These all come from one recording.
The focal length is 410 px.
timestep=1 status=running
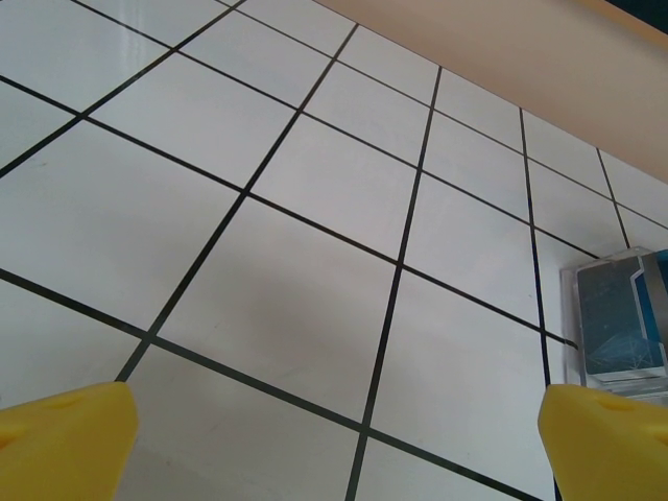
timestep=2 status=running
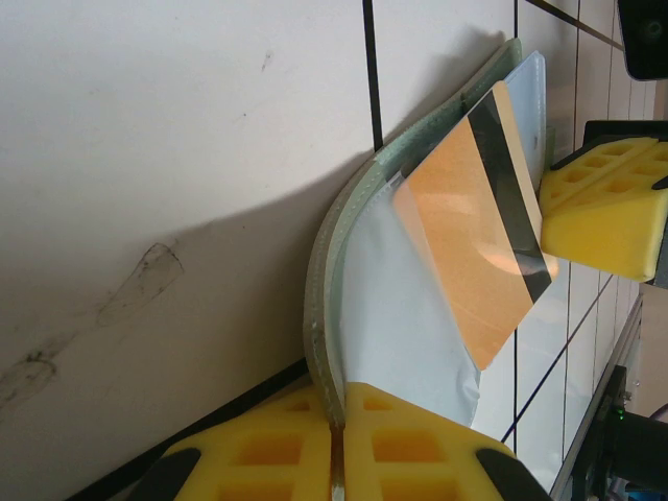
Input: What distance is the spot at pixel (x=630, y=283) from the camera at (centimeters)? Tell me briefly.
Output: The camera is 50.7 centimetres from the spot at pixel (x=630, y=283).
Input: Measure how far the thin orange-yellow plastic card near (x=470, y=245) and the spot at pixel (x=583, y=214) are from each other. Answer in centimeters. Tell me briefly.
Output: Roughly 5.2 centimetres.
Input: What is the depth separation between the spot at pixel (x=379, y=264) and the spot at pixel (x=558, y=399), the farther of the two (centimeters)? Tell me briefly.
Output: It's 17.7 centimetres deeper.
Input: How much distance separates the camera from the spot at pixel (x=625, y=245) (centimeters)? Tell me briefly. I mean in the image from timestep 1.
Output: Close to 35.2 centimetres.
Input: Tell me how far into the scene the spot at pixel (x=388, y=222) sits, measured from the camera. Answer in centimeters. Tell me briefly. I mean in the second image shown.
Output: 10.6 centimetres, roughly.
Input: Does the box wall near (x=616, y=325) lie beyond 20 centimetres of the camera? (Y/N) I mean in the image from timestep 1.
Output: Y
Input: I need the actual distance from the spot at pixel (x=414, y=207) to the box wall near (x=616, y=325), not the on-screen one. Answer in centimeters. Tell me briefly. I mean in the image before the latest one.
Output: Best guess: 14.1 centimetres.
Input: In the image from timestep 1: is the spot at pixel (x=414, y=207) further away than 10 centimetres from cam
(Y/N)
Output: Y
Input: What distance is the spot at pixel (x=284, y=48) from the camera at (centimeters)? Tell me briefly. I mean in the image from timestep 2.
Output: The spot at pixel (x=284, y=48) sits about 8.1 centimetres away.
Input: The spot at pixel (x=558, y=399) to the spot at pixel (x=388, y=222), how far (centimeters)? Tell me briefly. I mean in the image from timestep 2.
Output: Just about 25.1 centimetres.
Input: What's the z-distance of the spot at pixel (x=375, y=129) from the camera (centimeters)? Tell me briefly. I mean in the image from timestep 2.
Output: Roughly 10.5 centimetres.
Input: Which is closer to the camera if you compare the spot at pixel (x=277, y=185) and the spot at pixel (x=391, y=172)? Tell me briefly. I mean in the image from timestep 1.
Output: The spot at pixel (x=277, y=185) is in front.
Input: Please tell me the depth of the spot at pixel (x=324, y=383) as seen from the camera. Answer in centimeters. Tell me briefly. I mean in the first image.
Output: Roughly 18.5 centimetres.
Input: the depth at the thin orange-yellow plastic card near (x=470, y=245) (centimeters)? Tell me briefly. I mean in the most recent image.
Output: 12.7 centimetres or so.
